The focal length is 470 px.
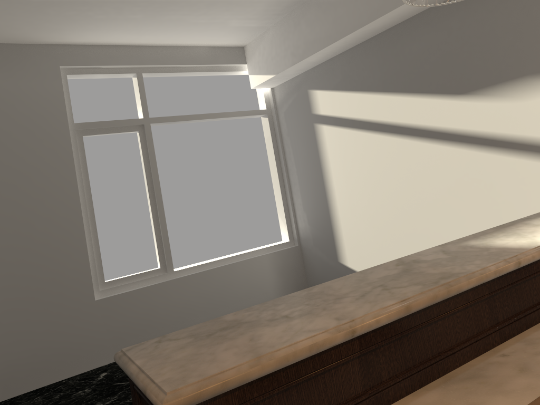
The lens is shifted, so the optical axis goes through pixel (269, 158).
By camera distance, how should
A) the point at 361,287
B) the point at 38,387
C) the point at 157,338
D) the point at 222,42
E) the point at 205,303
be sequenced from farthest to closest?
1. the point at 222,42
2. the point at 205,303
3. the point at 38,387
4. the point at 361,287
5. the point at 157,338

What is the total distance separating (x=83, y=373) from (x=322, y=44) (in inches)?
143

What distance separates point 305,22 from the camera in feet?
14.5

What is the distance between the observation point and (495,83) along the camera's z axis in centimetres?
319

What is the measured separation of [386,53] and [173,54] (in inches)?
89.8

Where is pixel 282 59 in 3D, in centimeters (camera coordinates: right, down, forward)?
(13, -102, 483)

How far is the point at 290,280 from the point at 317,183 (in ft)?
3.97

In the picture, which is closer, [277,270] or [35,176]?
[35,176]

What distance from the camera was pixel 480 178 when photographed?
338 cm

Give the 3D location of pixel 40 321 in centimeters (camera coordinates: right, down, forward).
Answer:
(-197, 140, 400)

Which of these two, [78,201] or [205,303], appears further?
[205,303]

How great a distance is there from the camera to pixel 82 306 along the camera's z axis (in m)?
4.20

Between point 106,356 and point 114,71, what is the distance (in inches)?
107

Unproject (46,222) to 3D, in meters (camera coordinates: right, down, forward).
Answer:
(-1.98, 0.57, 4.13)

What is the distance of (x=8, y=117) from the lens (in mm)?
4077

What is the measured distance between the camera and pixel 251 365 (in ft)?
2.50

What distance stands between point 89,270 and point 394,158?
9.63 feet

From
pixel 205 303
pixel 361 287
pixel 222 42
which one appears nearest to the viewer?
pixel 361 287

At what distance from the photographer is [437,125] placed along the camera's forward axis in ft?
12.0

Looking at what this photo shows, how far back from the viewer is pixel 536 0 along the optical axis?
290 centimetres

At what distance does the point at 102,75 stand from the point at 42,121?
77cm

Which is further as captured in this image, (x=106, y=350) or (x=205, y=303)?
(x=205, y=303)

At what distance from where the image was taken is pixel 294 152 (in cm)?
538
